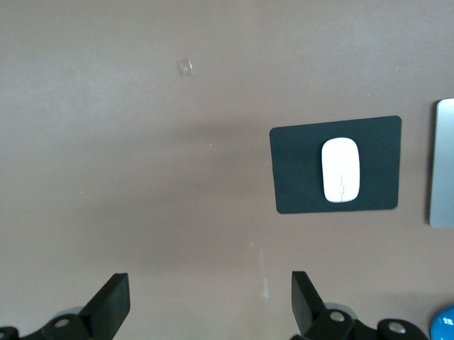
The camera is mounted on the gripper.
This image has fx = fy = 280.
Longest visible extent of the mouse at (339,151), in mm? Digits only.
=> 114
